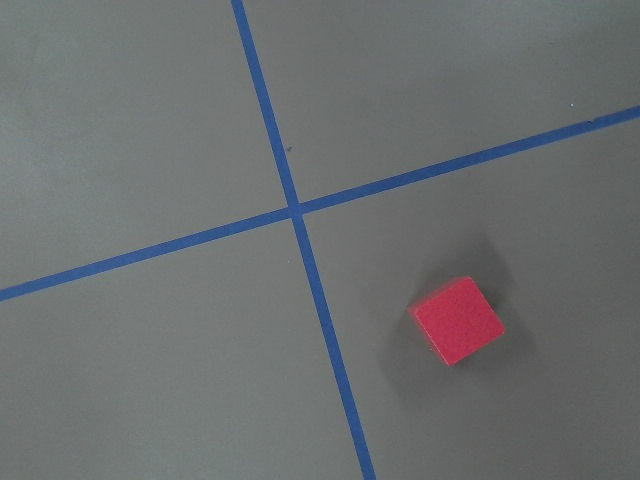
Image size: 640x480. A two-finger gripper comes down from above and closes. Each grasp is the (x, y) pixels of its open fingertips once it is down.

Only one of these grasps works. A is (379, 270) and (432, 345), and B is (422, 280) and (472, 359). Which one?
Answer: B

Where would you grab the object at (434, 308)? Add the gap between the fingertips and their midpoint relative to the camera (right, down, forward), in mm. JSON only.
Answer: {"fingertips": [[412, 342], [487, 293]], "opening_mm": 73, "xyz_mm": [105, 62, 377]}

